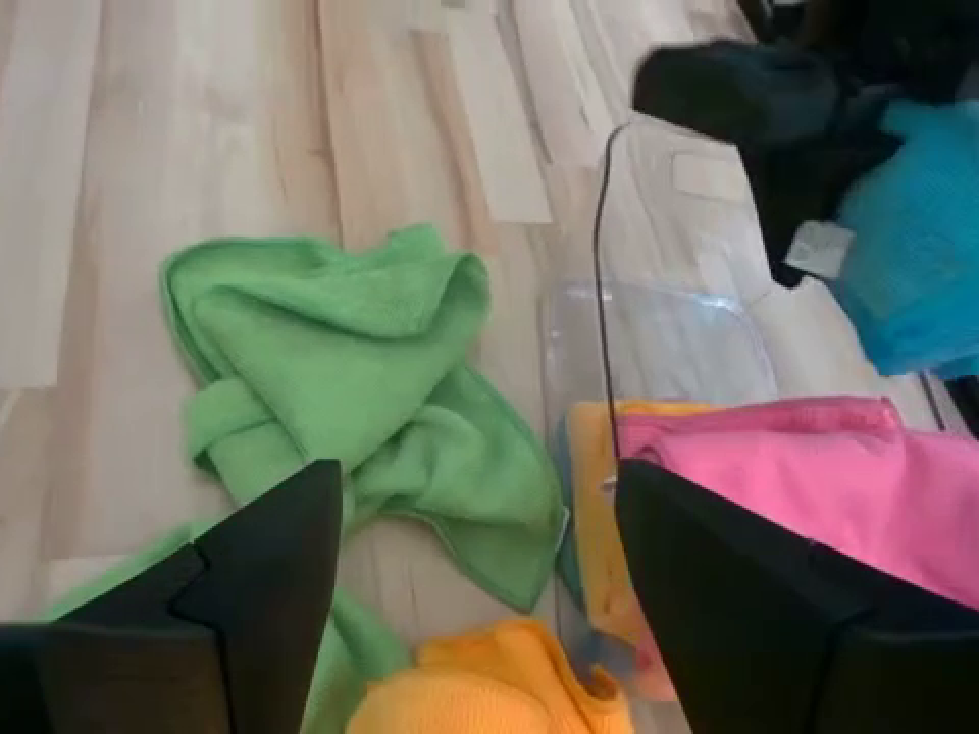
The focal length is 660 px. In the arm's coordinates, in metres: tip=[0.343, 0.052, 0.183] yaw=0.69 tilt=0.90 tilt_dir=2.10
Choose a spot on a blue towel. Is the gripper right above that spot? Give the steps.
Blue towel: pixel (965, 213)
Spot straight below the gripper: (359, 642)
Offset right in the image ≈ 0.167 m
Offset up in the image ≈ 0.110 m
Image right, in the arm's axes = (cos(yaw), sin(yaw)) = (cos(0.69), sin(0.69)) = (0.771, 0.637)
Image up, in the arm's axes = (-sin(yaw), cos(yaw)) = (-0.637, 0.771)
Move = offset right × image right + offset up × image up = 0.167 × (0.771, 0.637) + 0.110 × (-0.637, 0.771) = (0.059, 0.191) m
New position = tip + move = (0.343, 0.052) + (0.059, 0.191) = (0.402, 0.243) m
Distance to move = √(0.059² + 0.191²) = 0.200 m
Lined up (within 0.02 m)? 0.200 ≥ 0.02, so no
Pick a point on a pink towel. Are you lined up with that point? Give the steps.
Pink towel: pixel (884, 490)
Spot straight below the gripper: (359, 642)
Offset right in the image ≈ 0.176 m
Offset up in the image ≈ 0.043 m
Image right, in the arm's axes = (cos(yaw), sin(yaw)) = (cos(0.69), sin(0.69)) = (0.771, 0.637)
Image up, in the arm's axes = (-sin(yaw), cos(yaw)) = (-0.637, 0.771)
Move = offset right × image right + offset up × image up = 0.176 × (0.771, 0.637) + 0.043 × (-0.637, 0.771) = (0.108, 0.145) m
New position = tip + move = (0.343, 0.052) + (0.108, 0.145) = (0.451, 0.197) m
Distance to move = √(0.108² + 0.145²) = 0.181 m
Lined up (within 0.02 m)? 0.181 ≥ 0.02, so no
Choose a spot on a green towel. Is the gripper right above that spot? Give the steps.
Green towel: pixel (325, 335)
Spot straight below the gripper: (359, 642)
Offset right in the image ≈ -0.026 m
Offset up in the image ≈ 0.125 m
Image right, in the arm's axes = (cos(yaw), sin(yaw)) = (cos(0.69), sin(0.69)) = (0.771, 0.637)
Image up, in the arm's axes = (-sin(yaw), cos(yaw)) = (-0.637, 0.771)
Move = offset right × image right + offset up × image up = -0.026 × (0.771, 0.637) + 0.125 × (-0.637, 0.771) = (-0.100, 0.080) m
New position = tip + move = (0.343, 0.052) + (-0.100, 0.080) = (0.243, 0.132) m
Distance to move = √((-0.100)² + 0.080²) = 0.128 m
Lined up (within 0.02 m)? 0.128 ≥ 0.02, so no
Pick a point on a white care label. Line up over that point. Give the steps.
White care label: pixel (820, 247)
Spot straight below the gripper: (359, 642)
Offset right in the image ≈ 0.151 m
Offset up in the image ≈ 0.125 m
Image right, in the arm's axes = (cos(yaw), sin(yaw)) = (cos(0.69), sin(0.69)) = (0.771, 0.637)
Image up, in the arm's axes = (-sin(yaw), cos(yaw)) = (-0.637, 0.771)
Move = offset right × image right + offset up × image up = 0.151 × (0.771, 0.637) + 0.125 × (-0.637, 0.771) = (0.037, 0.193) m
New position = tip + move = (0.343, 0.052) + (0.037, 0.193) = (0.380, 0.245) m
Distance to move = √(0.037² + 0.193²) = 0.197 m
Lined up to begin with (within 0.02 m)? 0.197 ≥ 0.02, so no
